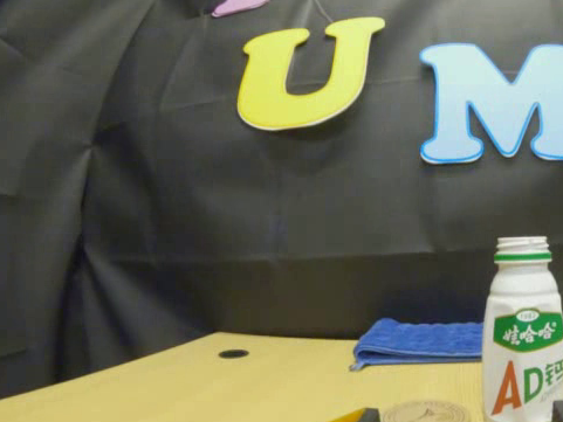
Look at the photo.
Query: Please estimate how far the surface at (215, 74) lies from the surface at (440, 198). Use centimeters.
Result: about 67 cm
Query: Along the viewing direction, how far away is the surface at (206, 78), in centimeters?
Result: about 93 cm
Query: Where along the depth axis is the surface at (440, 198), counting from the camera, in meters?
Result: about 0.64 m
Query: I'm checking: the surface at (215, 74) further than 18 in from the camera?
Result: yes
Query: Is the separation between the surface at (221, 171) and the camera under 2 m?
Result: yes
